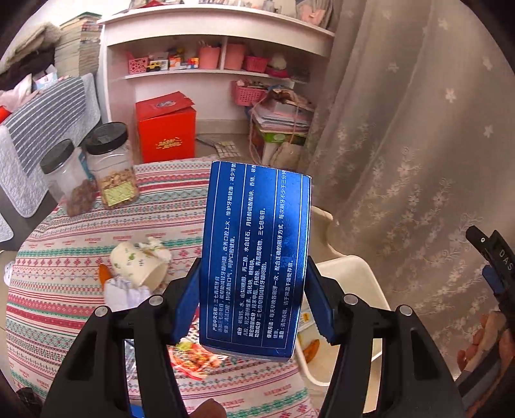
[request] In the picture, is the tall blue box located at <257, 254> further left or further right than the crushed paper cup? Format: JSON
[reply] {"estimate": "right"}
[request] Against the tall blue box located at <257, 254>, is the white bin located at <354, 277> positioned right or left in this shot? Format: JSON
[reply] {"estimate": "right"}
[request] quick one: does the white bin located at <354, 277> move right or left to get to the red box located at <166, 129>? Format: JSON
[reply] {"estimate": "left"}
[request] When the red box located at <166, 129> is moved to the white bin located at <354, 277>, is the motion up or down in the image? Format: JSON
[reply] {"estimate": "down"}
[request] From the camera's view, does the red snack wrapper sit to the right or to the left of the white bin located at <354, 277>? Format: JSON
[reply] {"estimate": "left"}
